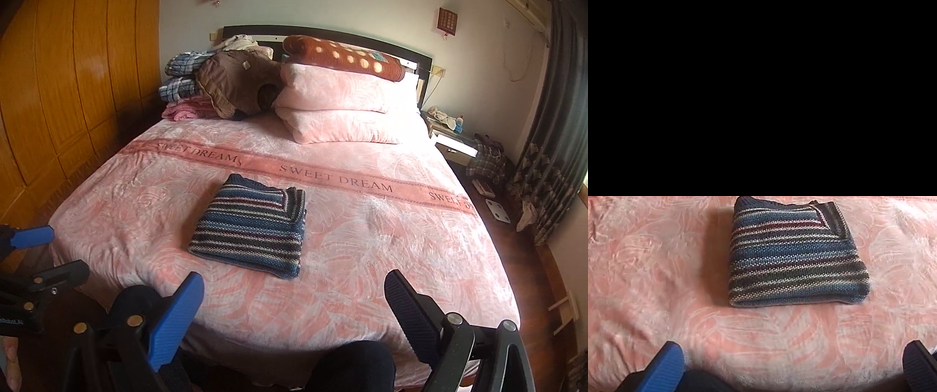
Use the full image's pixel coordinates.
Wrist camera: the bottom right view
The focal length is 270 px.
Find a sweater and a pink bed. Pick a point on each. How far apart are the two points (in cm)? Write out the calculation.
Sweater: pixel (796, 253), depth ≈ 50.2 cm
Pink bed: pixel (617, 263), depth ≈ 49.5 cm
Difference in the image plane ≈ 39.0 cm
Depth difference = 50.2 - 49.5 = 0.7 cm
Straight-line distance = √(difference in the image plane² + depth difference²) = √(39.0² + 0.7²) = 39.0 cm
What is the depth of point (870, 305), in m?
0.506
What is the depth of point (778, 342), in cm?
42.9
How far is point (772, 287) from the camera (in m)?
0.464
